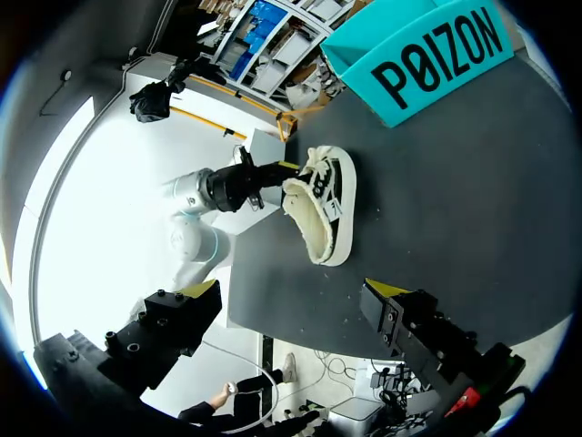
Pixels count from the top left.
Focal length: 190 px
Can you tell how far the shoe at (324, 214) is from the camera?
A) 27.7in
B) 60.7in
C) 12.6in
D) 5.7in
C) 12.6in
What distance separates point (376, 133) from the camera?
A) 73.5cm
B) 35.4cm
B) 35.4cm
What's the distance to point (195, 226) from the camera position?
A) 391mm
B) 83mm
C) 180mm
A) 391mm
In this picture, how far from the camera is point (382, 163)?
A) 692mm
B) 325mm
B) 325mm
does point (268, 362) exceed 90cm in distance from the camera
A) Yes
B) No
A) Yes
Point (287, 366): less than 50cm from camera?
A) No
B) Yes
A) No
